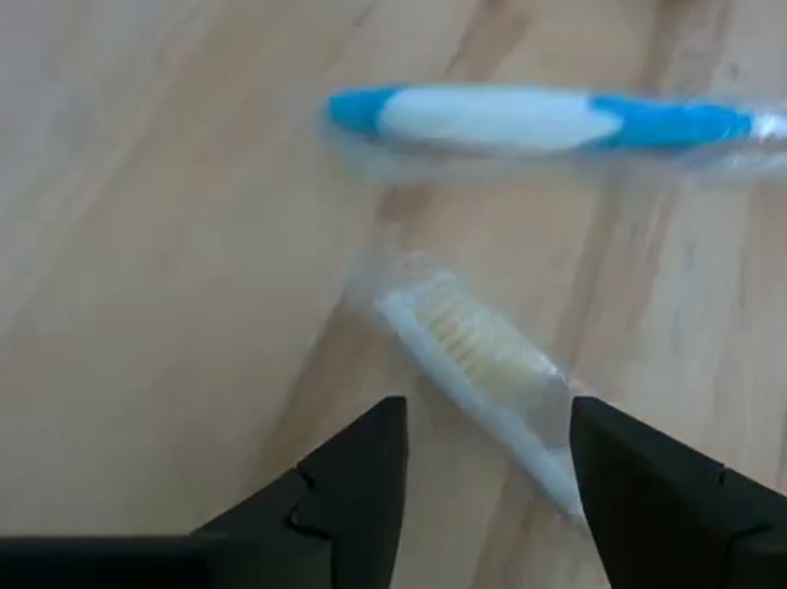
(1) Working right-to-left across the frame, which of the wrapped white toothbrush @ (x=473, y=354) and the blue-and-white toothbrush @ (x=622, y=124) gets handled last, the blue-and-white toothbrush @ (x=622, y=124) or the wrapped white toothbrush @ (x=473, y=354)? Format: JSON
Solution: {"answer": "the wrapped white toothbrush"}
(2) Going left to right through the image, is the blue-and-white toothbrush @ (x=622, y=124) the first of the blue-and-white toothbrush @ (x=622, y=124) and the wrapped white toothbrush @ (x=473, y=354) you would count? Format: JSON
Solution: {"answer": "no"}
